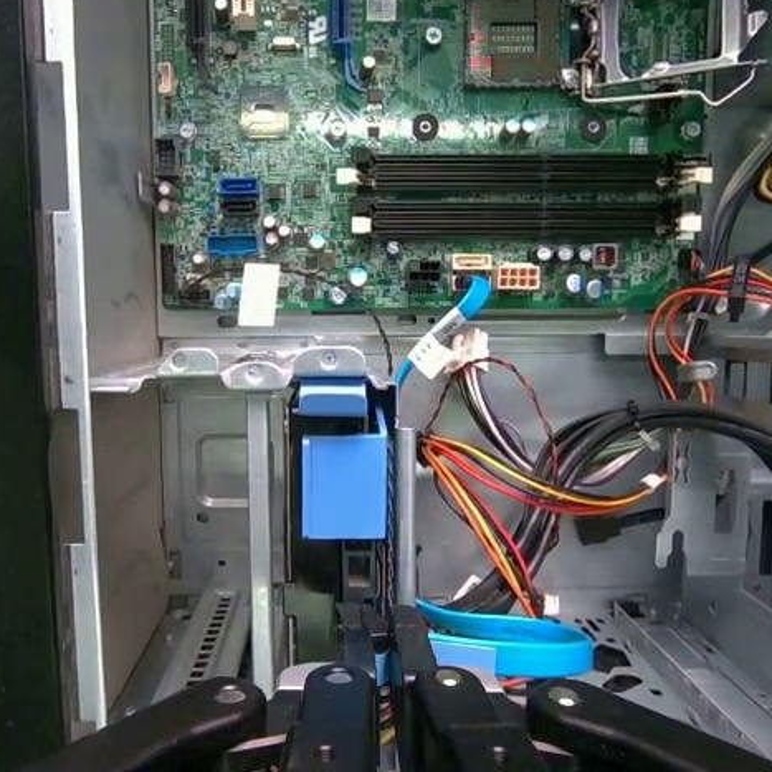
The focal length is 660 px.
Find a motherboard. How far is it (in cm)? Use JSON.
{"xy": [392, 139], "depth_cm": 28.7}
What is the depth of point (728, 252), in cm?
30.2
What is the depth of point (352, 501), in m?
0.161
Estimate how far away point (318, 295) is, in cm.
29.3
